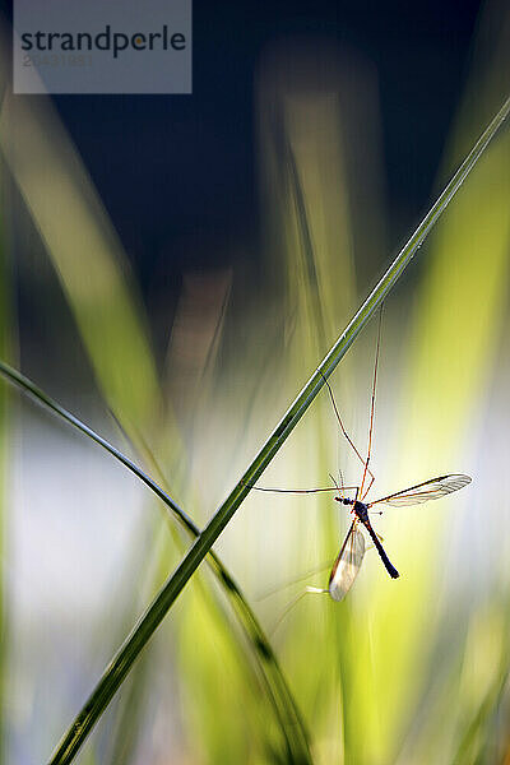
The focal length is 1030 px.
Prompt: need width of the crane fly
Measure in inches.
Response: 1.2

